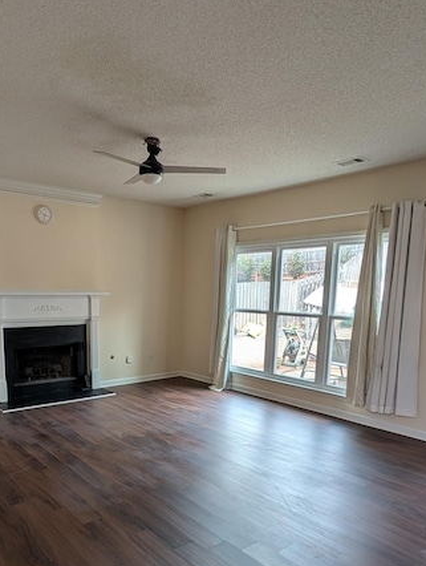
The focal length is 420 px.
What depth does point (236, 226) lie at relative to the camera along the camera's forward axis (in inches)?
239

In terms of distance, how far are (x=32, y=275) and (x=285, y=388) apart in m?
3.54

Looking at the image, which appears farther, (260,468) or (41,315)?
(41,315)

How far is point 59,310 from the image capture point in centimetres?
533

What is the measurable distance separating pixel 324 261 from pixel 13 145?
3500 millimetres

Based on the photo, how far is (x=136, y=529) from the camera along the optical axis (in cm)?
225

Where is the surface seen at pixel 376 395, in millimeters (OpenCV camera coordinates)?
(1657, 1224, 4430)

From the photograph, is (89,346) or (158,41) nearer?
(158,41)

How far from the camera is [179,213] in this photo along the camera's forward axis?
22.5ft

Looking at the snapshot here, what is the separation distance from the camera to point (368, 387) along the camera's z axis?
4527mm

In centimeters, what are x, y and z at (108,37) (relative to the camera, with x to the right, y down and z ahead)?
(-55, -118, 232)

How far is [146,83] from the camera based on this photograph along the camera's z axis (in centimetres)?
278

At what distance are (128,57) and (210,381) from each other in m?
4.70

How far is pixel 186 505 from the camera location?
2581 mm

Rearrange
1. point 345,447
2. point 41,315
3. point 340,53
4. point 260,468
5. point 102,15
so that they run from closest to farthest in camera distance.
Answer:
point 102,15 < point 340,53 < point 260,468 < point 345,447 < point 41,315

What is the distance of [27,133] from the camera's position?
351 cm

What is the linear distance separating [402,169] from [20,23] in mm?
3659

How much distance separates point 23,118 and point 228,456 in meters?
3.13

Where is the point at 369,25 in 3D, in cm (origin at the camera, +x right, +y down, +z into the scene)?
(70, -115, 233)

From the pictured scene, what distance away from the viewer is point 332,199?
5147 millimetres

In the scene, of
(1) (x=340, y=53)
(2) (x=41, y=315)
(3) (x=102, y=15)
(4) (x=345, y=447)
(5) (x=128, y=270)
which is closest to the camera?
(3) (x=102, y=15)

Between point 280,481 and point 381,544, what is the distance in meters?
0.87

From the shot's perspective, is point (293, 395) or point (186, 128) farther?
point (293, 395)
